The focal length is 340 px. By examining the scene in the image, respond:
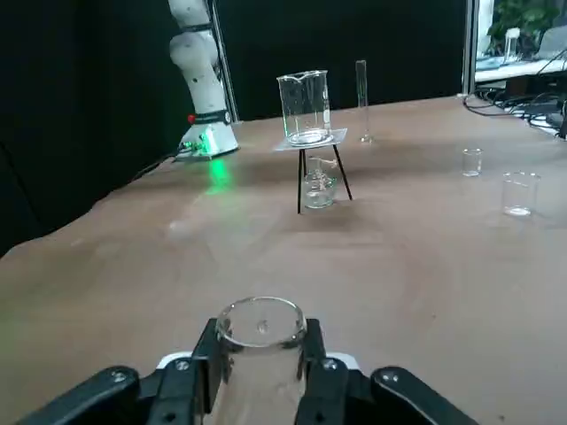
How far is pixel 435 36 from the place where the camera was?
151.3cm

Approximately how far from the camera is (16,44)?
2.629 feet

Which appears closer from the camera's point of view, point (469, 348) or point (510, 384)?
point (510, 384)

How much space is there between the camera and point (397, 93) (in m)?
1.65

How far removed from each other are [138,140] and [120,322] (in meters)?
0.86

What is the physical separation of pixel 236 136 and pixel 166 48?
1.417 ft

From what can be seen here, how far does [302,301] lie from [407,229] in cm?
22.8

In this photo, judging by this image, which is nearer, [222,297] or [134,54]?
[222,297]

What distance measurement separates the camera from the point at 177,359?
108 mm

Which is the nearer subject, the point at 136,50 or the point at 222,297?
the point at 222,297

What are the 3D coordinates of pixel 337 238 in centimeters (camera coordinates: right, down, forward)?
(8.5, 4.0, 55.8)

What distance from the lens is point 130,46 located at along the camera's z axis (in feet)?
3.71

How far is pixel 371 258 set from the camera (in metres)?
0.49

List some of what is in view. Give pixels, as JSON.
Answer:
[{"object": "large beaker", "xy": [305, 106]}, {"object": "small glass vessel", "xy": [320, 186]}]

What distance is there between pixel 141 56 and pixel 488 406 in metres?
1.31

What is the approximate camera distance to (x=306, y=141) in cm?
62.3

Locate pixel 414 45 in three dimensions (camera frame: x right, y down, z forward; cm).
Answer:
(58.7, -76.4, 154.4)

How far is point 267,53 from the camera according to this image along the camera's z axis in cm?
167.6
